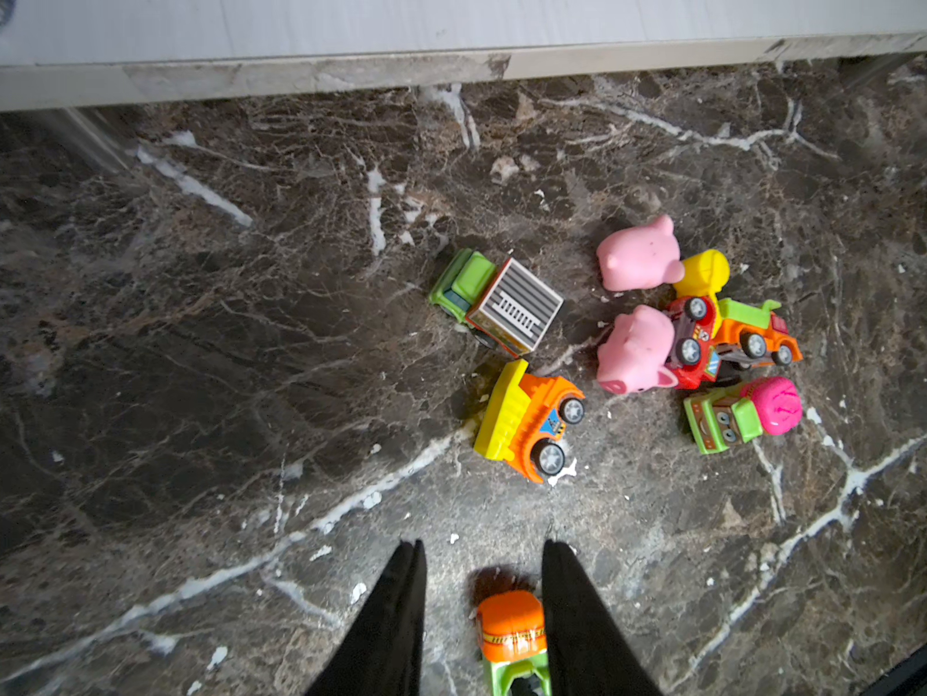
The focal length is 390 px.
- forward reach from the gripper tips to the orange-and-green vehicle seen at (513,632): 1.2 in.
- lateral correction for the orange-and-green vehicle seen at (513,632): Right.
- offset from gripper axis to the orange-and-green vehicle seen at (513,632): 0.5 in to the right; 3.4 in down.
